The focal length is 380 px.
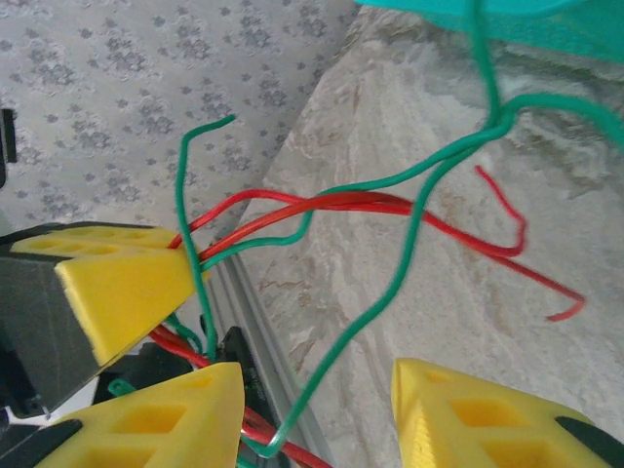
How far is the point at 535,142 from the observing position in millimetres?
252

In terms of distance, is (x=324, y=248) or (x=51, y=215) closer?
(x=324, y=248)

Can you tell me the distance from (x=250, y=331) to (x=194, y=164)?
276 millimetres

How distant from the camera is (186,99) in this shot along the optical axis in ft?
1.757

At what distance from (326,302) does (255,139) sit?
336 millimetres

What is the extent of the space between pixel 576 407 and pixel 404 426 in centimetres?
16.1

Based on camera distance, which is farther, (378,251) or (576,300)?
(378,251)

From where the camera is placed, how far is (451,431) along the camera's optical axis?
60mm

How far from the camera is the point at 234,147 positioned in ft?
1.953

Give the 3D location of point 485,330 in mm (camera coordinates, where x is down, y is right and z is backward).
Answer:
(60, 108, -239)

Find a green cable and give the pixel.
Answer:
[409,255]

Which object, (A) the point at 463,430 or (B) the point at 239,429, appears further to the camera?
(B) the point at 239,429

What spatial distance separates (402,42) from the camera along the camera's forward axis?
408mm

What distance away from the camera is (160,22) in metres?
0.480

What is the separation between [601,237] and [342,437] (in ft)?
0.745

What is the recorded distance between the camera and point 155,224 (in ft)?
1.981

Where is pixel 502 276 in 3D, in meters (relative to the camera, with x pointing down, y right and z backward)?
(0.027, 0.120, -0.241)

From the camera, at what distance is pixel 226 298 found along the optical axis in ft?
1.773
